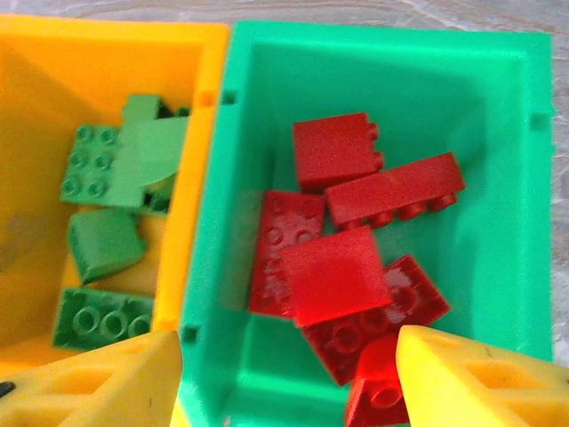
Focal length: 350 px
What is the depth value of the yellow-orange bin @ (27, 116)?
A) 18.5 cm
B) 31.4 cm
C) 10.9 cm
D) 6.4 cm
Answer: A
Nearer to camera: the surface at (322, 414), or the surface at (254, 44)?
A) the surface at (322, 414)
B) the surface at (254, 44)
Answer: B
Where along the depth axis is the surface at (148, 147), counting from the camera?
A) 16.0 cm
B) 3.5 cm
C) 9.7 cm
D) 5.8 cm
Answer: A
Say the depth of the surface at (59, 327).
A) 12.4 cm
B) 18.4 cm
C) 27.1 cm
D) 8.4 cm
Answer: B
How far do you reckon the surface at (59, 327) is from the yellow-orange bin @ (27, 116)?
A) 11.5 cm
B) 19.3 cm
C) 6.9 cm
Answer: A
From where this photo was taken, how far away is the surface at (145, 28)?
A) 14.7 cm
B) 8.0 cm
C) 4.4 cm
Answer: A
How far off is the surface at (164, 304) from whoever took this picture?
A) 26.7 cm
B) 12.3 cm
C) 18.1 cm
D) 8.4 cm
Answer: B
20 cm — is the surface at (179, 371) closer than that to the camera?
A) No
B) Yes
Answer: B
